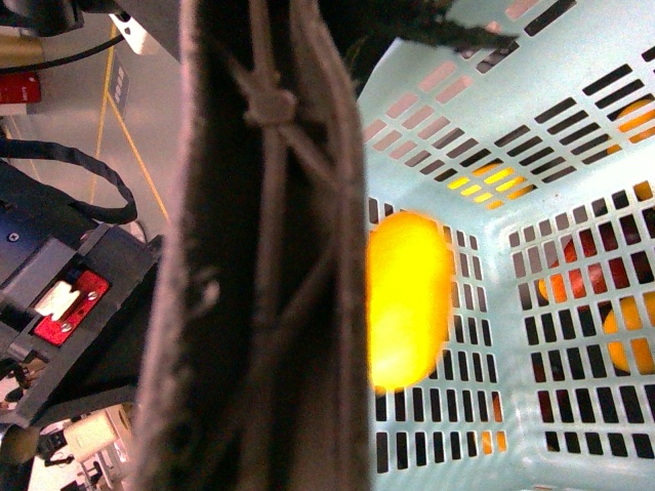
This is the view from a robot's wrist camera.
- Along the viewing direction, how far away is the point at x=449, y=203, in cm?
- Roughly 32.3 centimeters.
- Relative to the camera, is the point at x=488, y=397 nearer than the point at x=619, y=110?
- No.
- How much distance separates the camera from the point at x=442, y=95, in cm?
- Roughly 23.2 centimeters.
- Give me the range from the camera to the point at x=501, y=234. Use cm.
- Roughly 34.5 centimeters.
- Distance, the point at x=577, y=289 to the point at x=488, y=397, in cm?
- Roughly 9.9 centimeters.
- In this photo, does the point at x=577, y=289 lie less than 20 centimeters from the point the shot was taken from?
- No.
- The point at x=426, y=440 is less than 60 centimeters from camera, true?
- Yes.
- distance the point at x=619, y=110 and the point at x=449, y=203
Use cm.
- Roughly 12.3 centimeters.
